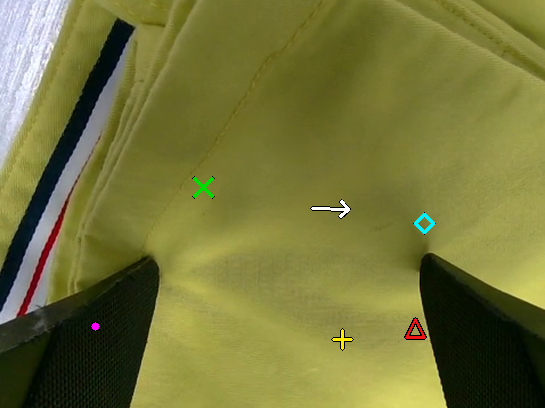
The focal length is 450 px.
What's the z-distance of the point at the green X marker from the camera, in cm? 13.4 cm
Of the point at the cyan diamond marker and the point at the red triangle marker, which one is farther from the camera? the point at the red triangle marker
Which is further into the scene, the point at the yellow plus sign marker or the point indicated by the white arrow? the point at the yellow plus sign marker
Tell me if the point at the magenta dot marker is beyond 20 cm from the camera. no
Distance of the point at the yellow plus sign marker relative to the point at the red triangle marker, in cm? 2.9 cm
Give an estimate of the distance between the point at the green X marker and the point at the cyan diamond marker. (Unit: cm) 7.4 cm
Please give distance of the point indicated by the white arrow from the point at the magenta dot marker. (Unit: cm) 8.1 cm
